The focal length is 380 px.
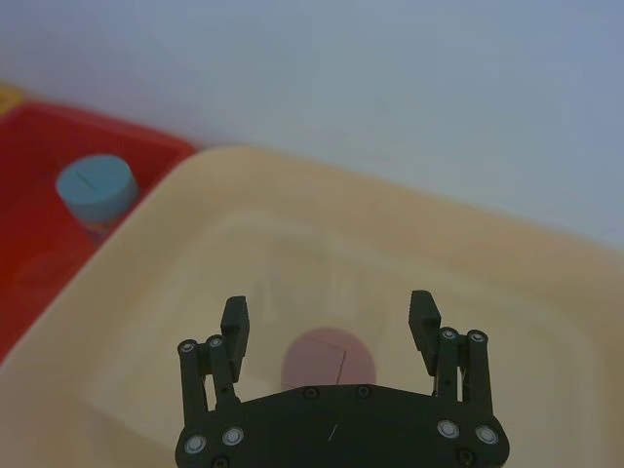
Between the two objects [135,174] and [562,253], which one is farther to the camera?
[135,174]

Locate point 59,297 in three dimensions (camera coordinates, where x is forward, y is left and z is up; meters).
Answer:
(0.216, 0.145, -0.036)

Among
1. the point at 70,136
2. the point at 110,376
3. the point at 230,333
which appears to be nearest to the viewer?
the point at 230,333

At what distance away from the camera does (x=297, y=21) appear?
0.760 ft

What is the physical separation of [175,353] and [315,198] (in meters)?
0.161

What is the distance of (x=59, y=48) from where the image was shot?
1.030 feet

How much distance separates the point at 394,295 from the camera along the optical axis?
12.30 inches

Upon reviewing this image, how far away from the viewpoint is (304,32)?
0.235 metres

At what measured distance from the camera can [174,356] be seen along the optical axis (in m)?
0.279

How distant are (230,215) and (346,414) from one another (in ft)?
0.863

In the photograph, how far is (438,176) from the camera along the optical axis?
0.275m

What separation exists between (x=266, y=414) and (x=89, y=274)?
0.574 feet

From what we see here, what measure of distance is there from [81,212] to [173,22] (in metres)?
0.145

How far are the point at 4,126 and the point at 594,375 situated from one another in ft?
1.670

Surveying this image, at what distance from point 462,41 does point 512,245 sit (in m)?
0.154

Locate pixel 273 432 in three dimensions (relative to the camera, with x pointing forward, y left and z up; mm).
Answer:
(104, 11, -54)

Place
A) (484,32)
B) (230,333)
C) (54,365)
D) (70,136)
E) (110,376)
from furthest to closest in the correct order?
(70,136) → (110,376) → (54,365) → (484,32) → (230,333)

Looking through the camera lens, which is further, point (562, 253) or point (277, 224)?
point (277, 224)

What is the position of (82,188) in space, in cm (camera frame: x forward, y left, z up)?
(26.1, 15.9, 3.1)

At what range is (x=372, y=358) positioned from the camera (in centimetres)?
28.3

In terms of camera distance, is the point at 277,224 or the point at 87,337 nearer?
the point at 87,337

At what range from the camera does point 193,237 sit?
12.90 inches

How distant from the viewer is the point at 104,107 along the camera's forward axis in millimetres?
347
